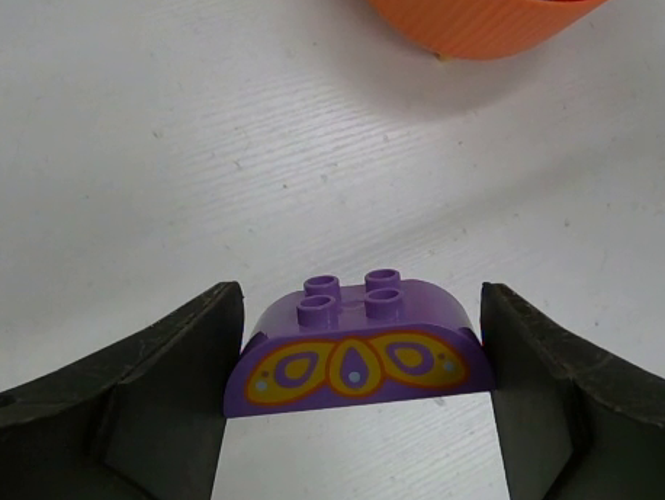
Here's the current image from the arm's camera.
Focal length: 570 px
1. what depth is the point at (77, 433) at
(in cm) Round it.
Roughly 8 centimetres
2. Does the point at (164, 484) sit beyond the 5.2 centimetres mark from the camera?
Yes
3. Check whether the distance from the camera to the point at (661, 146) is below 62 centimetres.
Yes
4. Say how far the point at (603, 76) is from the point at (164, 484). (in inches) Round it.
Roughly 14 inches
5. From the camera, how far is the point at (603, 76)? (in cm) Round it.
Roughly 35 centimetres
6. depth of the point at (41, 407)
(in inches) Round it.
Roughly 3 inches
